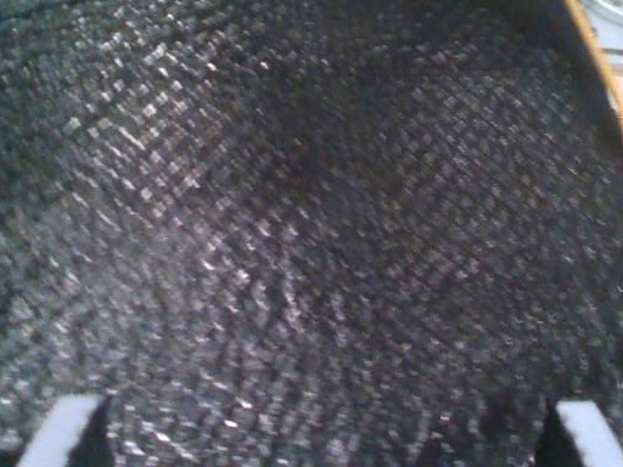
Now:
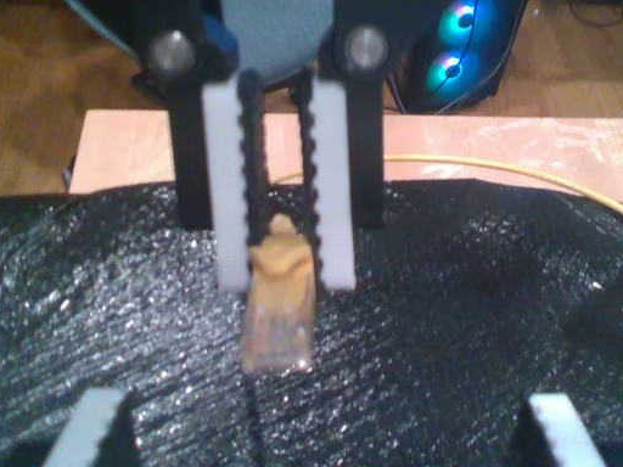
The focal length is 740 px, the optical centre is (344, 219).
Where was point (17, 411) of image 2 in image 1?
out of view
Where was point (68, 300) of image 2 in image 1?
out of view
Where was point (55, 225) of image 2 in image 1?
out of view
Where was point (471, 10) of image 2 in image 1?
out of view
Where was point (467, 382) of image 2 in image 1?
[298, 10]
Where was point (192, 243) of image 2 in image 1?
out of view
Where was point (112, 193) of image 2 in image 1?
out of view
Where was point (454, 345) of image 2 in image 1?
out of view
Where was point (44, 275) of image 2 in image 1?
out of view
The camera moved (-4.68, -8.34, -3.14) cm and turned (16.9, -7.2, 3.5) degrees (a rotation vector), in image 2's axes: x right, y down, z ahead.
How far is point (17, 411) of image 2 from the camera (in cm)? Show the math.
Same point in image 1: out of view, so can't triangulate
Estimated depth: about 39.0 cm
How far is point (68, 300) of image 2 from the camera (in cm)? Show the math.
Same point in image 1: out of view, so can't triangulate
Estimated depth: about 43.2 cm
